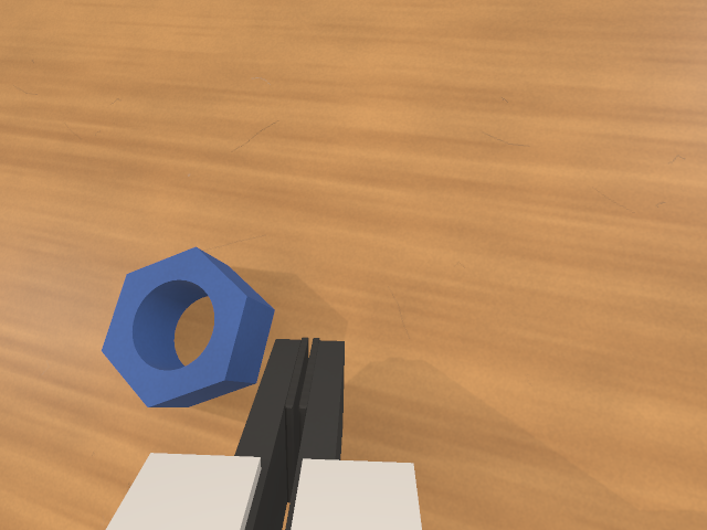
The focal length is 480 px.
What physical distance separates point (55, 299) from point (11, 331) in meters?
0.02

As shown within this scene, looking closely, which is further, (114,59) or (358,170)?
(114,59)

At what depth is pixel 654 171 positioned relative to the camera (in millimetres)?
112

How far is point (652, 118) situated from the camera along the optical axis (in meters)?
0.12

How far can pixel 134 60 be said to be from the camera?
0.16 meters

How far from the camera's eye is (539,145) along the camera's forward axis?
12.0cm

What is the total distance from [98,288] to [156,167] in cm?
3.9

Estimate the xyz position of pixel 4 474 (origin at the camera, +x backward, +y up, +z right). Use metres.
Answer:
(-0.127, -0.055, -0.091)

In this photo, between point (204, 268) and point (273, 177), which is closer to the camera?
point (204, 268)

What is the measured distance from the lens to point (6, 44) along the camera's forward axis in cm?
17.3

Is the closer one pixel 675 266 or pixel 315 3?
pixel 675 266

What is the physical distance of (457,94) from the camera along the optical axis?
12.8 centimetres

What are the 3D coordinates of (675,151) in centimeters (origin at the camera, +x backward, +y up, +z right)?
(-11.2, 2.6, 7.4)

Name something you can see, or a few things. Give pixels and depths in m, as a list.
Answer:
- nut (158, 319): 0.120 m

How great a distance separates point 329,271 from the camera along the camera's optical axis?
123 mm

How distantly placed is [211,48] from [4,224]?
84 millimetres

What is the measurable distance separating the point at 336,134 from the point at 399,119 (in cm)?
1.8

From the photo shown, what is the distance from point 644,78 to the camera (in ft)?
0.39
